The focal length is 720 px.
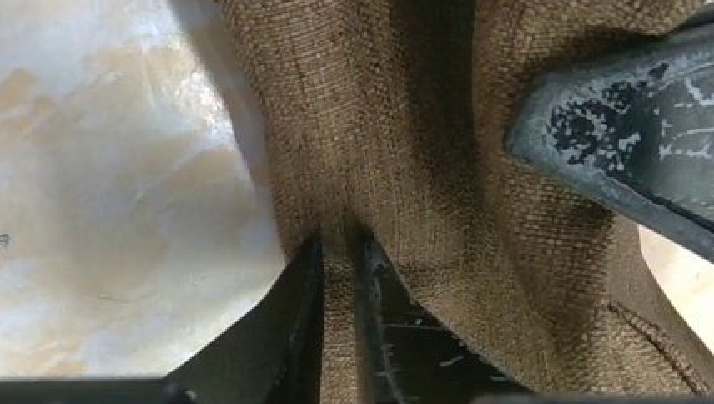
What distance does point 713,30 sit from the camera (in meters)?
0.098

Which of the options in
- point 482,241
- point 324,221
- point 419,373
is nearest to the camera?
point 419,373

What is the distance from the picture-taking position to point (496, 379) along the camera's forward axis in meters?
0.081

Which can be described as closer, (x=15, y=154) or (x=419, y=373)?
(x=419, y=373)

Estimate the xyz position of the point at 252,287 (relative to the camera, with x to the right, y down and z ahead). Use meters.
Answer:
(-0.017, 0.013, 0.114)

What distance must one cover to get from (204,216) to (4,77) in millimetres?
44

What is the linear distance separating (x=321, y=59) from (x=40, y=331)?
70 millimetres

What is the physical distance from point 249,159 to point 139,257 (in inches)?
1.08

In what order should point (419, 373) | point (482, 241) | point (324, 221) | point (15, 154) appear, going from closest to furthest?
point (419, 373), point (15, 154), point (324, 221), point (482, 241)

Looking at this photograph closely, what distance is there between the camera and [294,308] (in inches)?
4.33

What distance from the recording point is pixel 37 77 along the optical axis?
112mm

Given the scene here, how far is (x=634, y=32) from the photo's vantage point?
0.325 ft

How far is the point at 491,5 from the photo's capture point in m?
0.105

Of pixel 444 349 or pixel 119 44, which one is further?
pixel 119 44

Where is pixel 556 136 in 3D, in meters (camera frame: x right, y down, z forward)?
(0.028, -0.009, 0.102)

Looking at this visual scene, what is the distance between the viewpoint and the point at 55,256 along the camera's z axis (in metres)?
0.125

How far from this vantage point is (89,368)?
0.137 metres

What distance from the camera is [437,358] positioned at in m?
0.088

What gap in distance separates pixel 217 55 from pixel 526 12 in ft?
0.181

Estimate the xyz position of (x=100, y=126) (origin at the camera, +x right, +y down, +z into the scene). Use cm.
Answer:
(-4.3, -1.3, 12.0)

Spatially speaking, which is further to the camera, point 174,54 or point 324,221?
point 324,221

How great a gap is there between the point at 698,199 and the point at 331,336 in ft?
0.258

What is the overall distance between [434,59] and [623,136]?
53 mm
